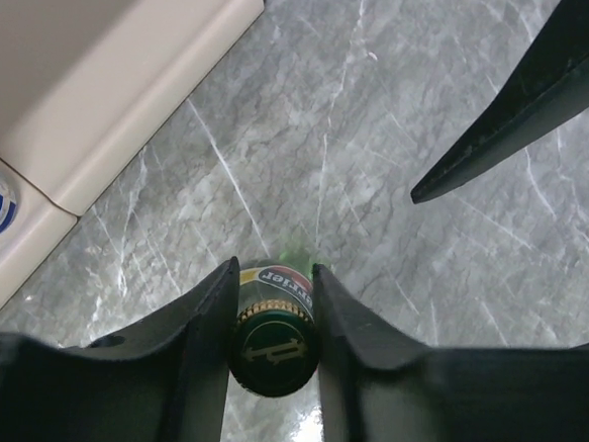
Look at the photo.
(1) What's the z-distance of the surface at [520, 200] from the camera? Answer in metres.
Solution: Around 0.321m.
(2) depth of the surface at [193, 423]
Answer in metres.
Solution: The depth is 0.085m.
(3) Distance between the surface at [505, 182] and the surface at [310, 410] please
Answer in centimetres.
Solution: Close to 23.7cm.
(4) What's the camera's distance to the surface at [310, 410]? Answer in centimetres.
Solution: Roughly 28.7cm.
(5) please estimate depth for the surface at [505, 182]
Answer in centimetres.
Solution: Estimated at 32.3cm.
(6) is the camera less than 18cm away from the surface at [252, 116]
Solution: Nope.
